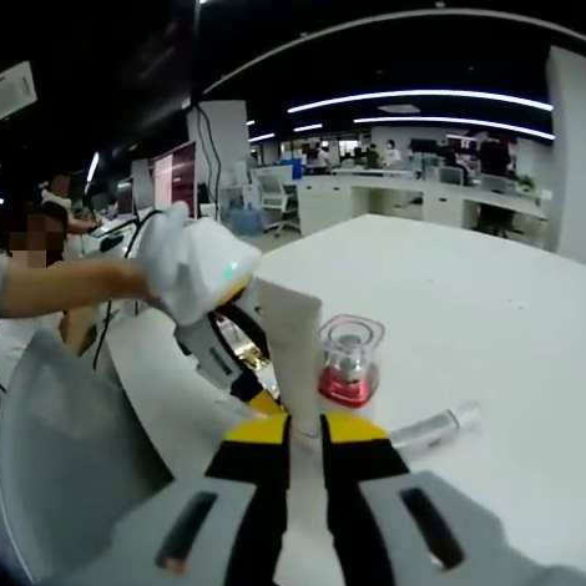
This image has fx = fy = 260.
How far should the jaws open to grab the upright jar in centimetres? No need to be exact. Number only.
3
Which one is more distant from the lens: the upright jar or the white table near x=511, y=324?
white table
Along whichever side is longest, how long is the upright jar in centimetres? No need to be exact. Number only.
6
